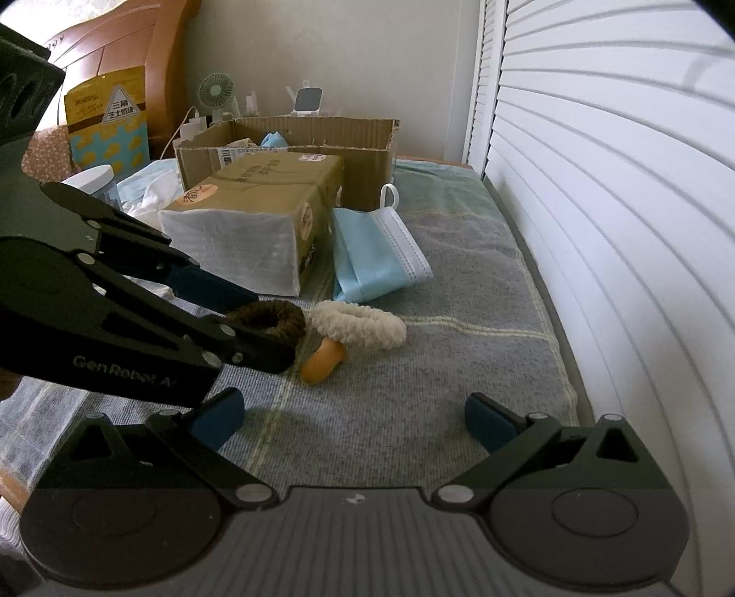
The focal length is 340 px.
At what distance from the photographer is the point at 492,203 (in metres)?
0.35

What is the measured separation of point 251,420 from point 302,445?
0.090 ft

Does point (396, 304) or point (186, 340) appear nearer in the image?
point (186, 340)

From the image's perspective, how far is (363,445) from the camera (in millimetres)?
138

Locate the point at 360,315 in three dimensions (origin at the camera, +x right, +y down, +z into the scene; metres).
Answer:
(0.001, -0.001, 0.174)

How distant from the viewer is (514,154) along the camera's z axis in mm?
343

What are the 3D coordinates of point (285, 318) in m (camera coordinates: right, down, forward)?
(-0.038, 0.000, 0.177)

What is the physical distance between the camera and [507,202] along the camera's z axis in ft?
1.21

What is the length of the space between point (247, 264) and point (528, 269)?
0.22m

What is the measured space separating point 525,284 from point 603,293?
0.239ft

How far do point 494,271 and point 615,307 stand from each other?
0.325 feet

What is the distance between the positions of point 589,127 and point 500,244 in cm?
12.6

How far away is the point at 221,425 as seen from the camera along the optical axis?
0.11 metres

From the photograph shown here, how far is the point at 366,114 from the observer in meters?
0.89

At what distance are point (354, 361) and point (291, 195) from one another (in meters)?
0.10

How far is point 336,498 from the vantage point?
0.06m

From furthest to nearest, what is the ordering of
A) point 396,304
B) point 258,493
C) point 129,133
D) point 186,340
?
point 129,133
point 396,304
point 186,340
point 258,493

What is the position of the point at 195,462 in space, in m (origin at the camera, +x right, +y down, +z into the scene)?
(-0.034, 0.030, 0.061)

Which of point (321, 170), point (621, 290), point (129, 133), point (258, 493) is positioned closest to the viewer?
point (258, 493)

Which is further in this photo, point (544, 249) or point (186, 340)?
point (544, 249)

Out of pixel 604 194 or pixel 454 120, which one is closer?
pixel 604 194

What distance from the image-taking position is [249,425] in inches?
5.70

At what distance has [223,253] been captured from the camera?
19.8cm
